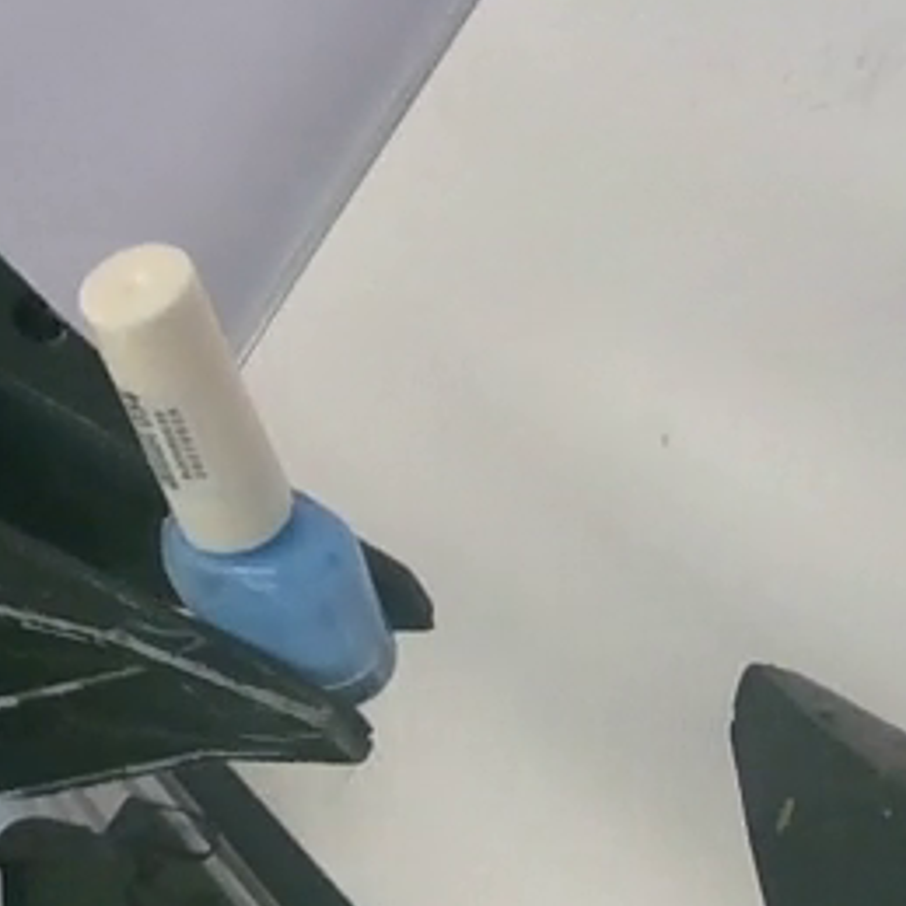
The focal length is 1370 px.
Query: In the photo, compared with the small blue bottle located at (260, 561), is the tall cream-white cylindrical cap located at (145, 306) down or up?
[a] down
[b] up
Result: b
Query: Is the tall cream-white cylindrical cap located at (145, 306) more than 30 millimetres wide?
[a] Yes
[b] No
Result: b
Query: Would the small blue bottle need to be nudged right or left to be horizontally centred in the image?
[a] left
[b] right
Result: b
